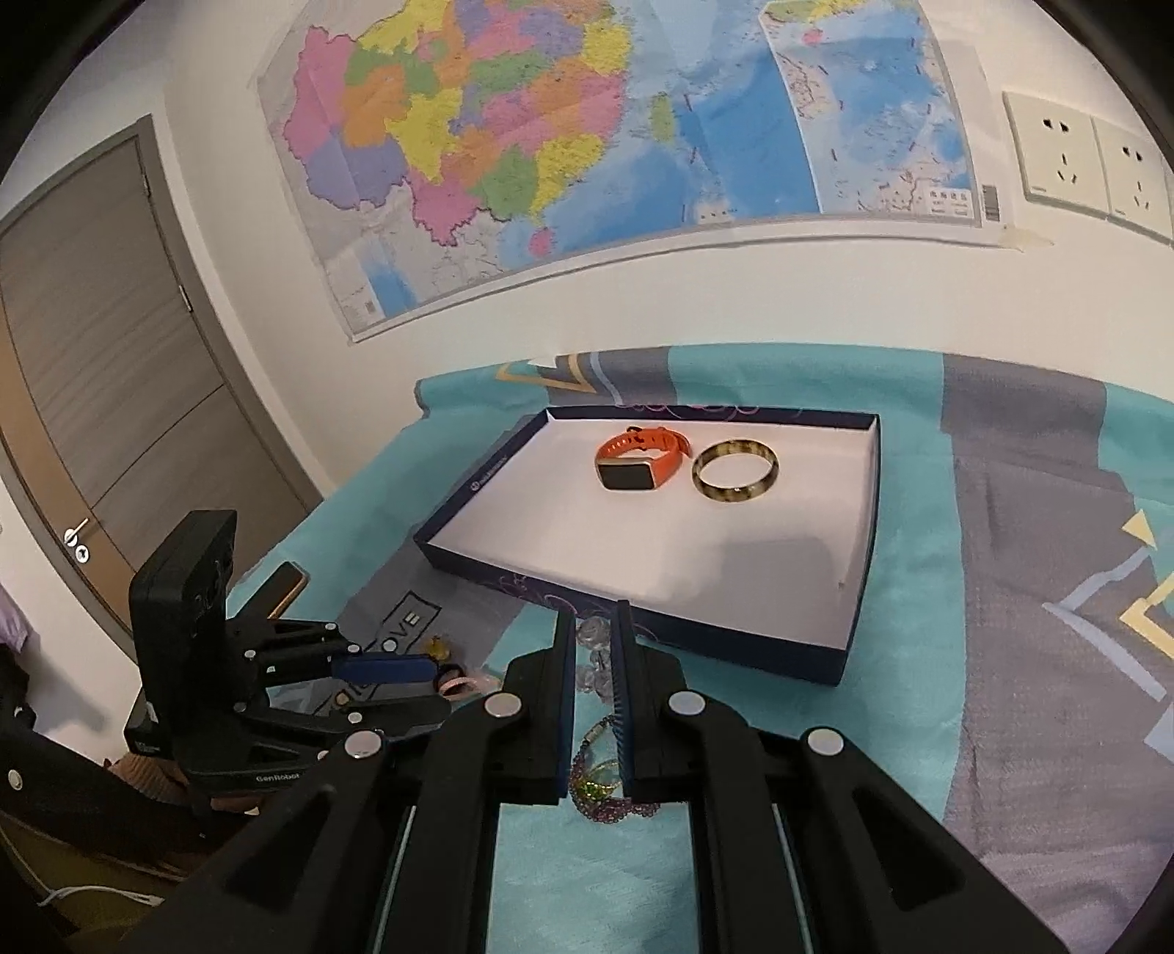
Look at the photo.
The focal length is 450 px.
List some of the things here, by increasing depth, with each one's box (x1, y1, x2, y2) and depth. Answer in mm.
beaded bracelet: [569, 715, 660, 823]; 168 mm
shallow white box: [415, 407, 880, 684]; 227 mm
orange smartwatch: [595, 426, 692, 490]; 322 mm

